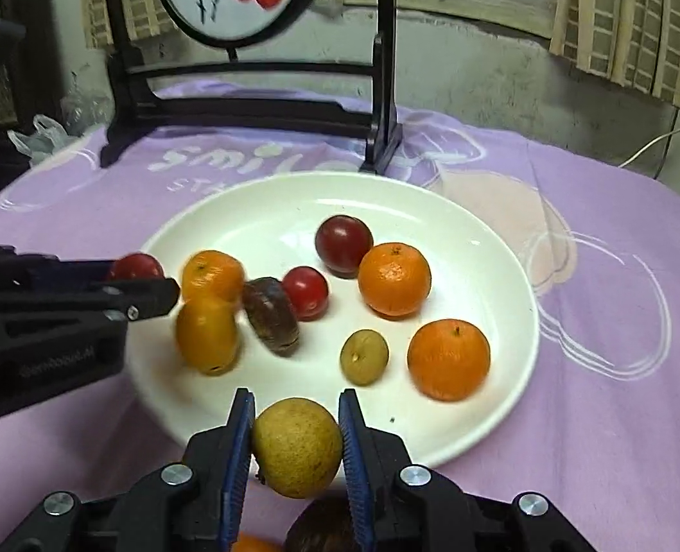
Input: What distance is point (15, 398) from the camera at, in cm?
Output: 6.5
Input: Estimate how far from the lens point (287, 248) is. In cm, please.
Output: 29.1
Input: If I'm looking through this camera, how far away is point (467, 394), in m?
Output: 0.188
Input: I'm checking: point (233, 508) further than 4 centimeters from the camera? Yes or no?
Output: Yes.
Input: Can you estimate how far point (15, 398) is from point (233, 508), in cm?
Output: 5.8
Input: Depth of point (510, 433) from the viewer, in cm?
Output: 18.8
